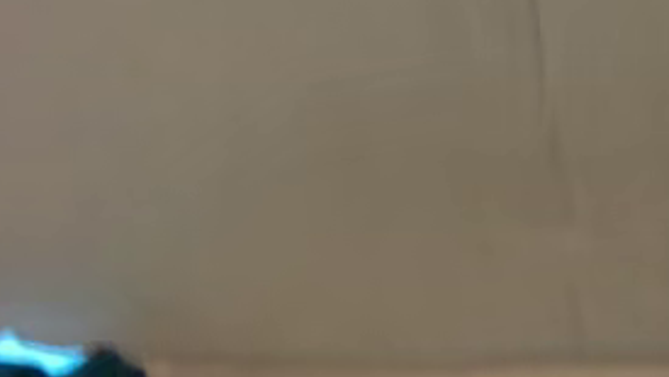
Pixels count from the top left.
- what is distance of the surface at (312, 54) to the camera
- 26.2 inches.
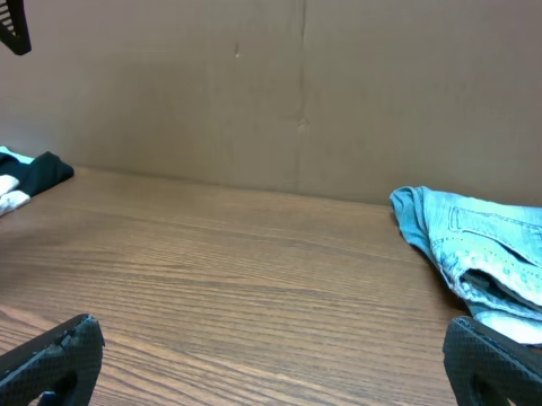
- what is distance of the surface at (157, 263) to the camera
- 17.7 inches.
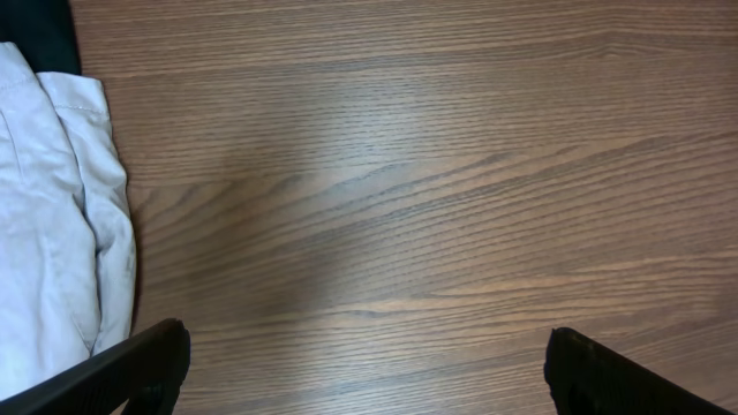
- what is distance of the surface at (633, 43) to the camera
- 13.8 inches.
